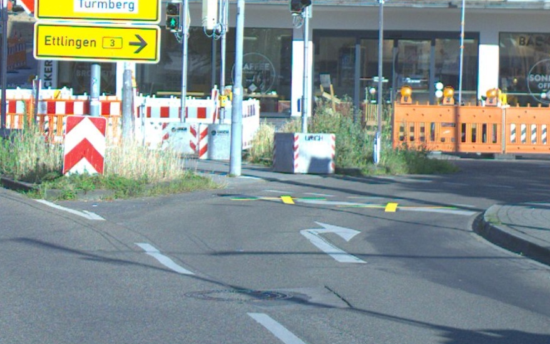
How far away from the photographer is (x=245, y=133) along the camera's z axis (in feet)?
121

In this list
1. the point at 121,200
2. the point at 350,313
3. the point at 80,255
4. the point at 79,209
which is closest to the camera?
the point at 350,313

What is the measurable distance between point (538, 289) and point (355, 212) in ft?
28.3

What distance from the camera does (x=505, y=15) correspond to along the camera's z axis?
48494 mm

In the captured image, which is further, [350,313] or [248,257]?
[248,257]

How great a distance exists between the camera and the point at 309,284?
16038 millimetres

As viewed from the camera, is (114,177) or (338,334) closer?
(338,334)

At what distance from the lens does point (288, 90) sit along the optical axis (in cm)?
4961

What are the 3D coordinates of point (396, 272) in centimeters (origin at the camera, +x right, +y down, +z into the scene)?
(96, 80, 1717)

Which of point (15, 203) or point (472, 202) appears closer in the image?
point (15, 203)

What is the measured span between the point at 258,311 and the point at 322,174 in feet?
59.0

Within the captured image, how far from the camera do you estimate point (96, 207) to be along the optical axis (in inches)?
972

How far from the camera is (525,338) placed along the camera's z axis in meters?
12.9

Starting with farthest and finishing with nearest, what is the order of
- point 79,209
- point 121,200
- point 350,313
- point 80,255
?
point 121,200 > point 79,209 > point 80,255 > point 350,313

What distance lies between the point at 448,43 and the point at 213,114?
9.86m

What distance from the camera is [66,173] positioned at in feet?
88.8

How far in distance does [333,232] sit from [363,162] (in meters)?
12.0

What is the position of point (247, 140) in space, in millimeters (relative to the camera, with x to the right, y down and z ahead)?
(-472, -548, 36952)

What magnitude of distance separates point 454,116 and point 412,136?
0.91 metres

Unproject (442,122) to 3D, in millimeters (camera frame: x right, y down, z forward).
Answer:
(3298, -968, 42461)

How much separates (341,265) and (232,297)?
2691mm

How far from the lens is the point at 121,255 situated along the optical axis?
1845cm

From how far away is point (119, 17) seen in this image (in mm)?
28995
